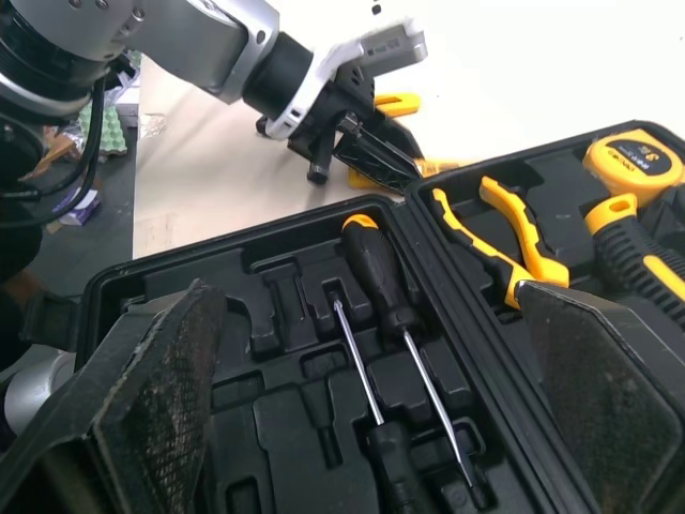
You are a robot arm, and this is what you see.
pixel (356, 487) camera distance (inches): 6.9
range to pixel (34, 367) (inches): 14.0
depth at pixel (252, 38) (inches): 9.3
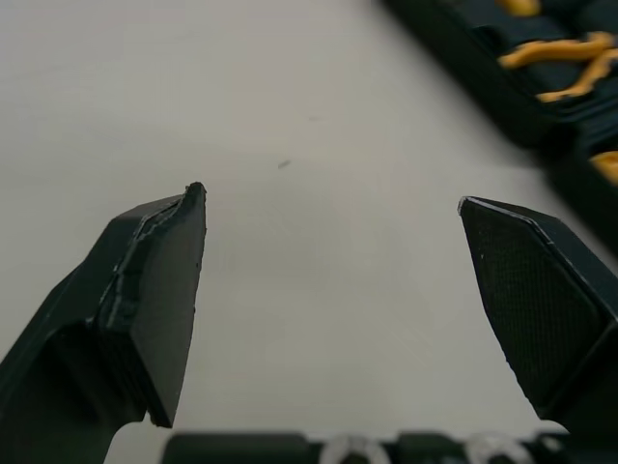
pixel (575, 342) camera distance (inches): 2.3
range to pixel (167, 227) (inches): 2.7
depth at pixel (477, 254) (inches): 3.6
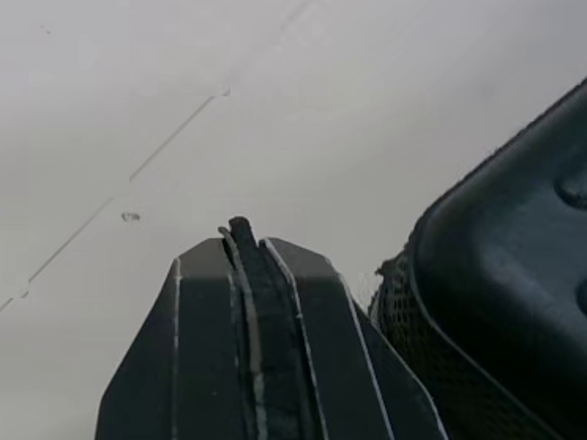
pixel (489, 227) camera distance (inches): 2.9
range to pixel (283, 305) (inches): 2.7
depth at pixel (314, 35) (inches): 6.1
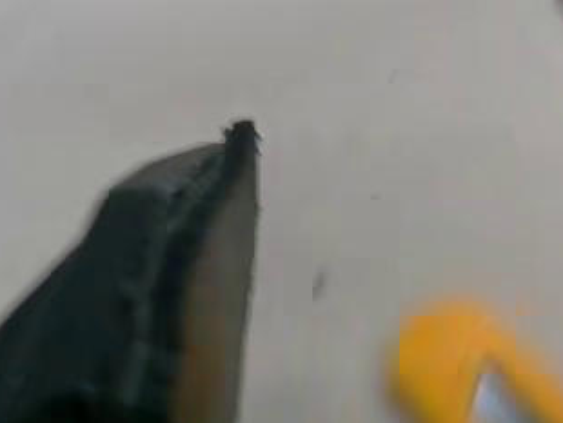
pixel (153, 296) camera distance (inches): 2.5
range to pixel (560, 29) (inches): 6.9
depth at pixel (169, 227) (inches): 2.7
